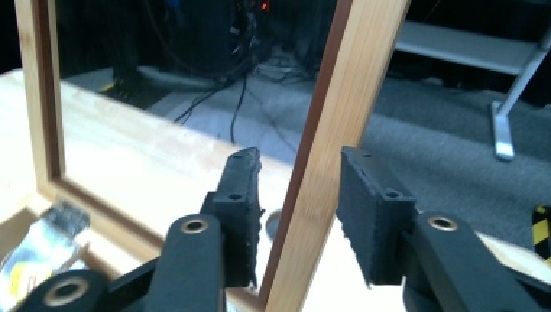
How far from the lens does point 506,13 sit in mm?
1421

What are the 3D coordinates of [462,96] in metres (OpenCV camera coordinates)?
(1.071, -0.345, 1.794)

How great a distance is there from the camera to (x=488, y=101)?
5.785 feet

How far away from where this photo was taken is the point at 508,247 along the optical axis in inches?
12.65

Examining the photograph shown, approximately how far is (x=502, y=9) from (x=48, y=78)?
1805 millimetres

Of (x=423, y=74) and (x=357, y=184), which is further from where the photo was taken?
(x=423, y=74)

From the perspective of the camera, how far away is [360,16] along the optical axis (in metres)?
0.117

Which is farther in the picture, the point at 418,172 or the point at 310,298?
the point at 418,172

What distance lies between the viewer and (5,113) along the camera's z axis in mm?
440

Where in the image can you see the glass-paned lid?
[330, 122]

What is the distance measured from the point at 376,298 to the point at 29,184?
0.383 meters

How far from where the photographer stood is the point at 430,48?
159.4cm

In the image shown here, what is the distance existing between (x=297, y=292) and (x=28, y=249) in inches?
7.83

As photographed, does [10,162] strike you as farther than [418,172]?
No

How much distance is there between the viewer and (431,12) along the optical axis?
153.0 centimetres

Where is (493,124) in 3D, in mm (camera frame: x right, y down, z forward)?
(1087, -155, 1557)

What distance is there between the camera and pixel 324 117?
124mm

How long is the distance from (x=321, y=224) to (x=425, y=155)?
141.9cm
